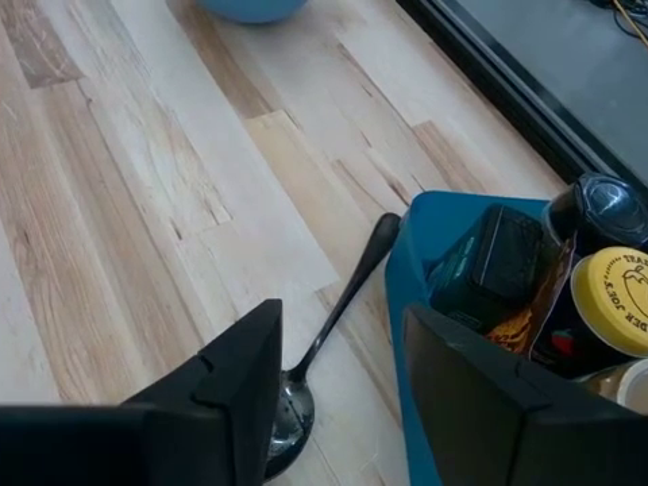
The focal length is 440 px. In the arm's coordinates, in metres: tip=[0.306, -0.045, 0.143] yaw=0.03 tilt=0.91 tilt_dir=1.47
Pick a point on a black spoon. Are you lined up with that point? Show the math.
Black spoon: at (331, 324)
Spot straight below the gripper: (277, 423)
Gap right in the image ≈ 0.031 m
Gap up in the image ≈ 0.057 m
Image right, in the arm's axes = (cos(yaw), sin(yaw)) = (cos(0.03), sin(0.03)) = (1.000, 0.030)
Image up, in the arm's axes = (-sin(yaw), cos(yaw)) = (-0.030, 1.000)
Move = gap right × image right + gap up × image up = 0.031 × (1.000, 0.030) + 0.057 × (-0.030, 1.000) = (0.029, 0.058) m
Goal = tip + move = (0.306, -0.045) + (0.029, 0.058) = (0.335, 0.013) m
Distance to move = √(0.029² + 0.058²) = 0.065 m
Lined up (within 0.02 m)? 0.065 ≥ 0.02, so no
